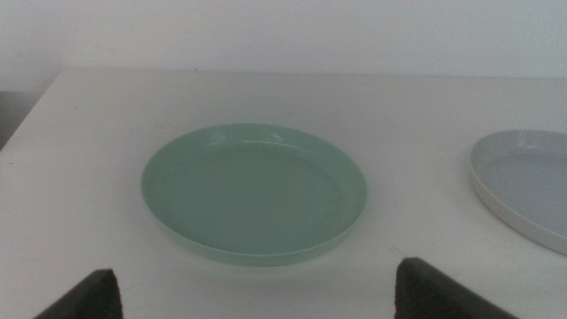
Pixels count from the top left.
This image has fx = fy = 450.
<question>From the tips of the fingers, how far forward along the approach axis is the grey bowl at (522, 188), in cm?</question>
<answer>26.3</answer>
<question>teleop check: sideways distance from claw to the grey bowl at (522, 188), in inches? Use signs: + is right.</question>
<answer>+9.3</answer>
